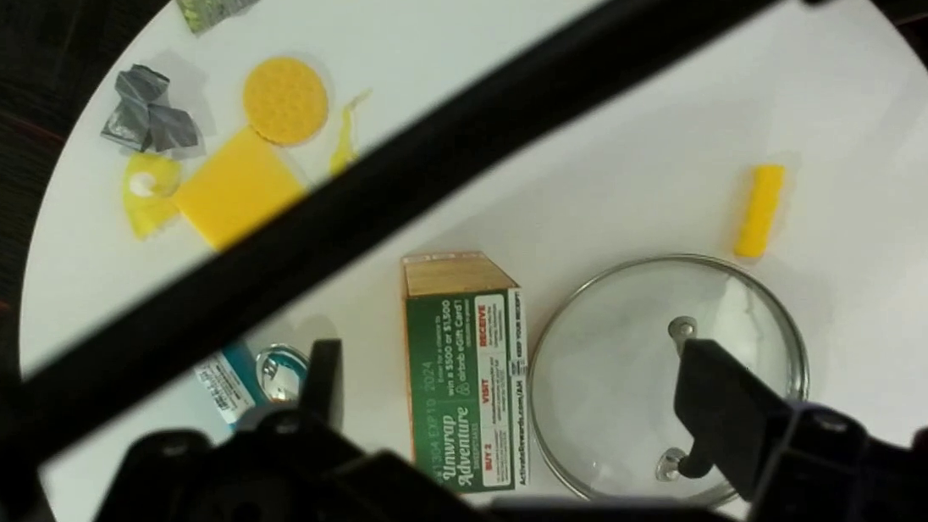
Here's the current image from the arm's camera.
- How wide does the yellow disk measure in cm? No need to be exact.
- 5 cm, roughly.
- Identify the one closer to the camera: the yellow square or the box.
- the box
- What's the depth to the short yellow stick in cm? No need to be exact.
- That's 36 cm.
